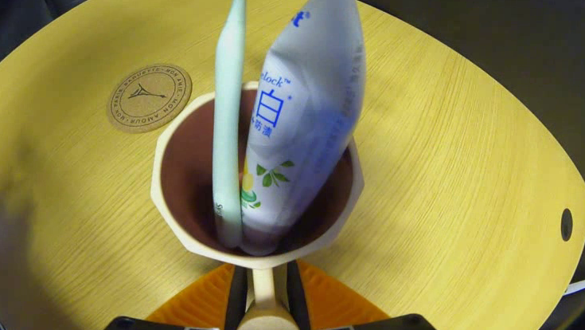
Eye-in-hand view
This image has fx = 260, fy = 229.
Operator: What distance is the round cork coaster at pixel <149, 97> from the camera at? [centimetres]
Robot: roughly 19 centimetres
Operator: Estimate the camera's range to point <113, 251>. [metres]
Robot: roughly 0.14 metres
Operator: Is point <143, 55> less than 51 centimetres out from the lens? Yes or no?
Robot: yes
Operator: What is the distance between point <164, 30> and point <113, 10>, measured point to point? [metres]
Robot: roughly 0.19 metres
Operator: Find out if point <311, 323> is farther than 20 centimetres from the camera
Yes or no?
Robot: no
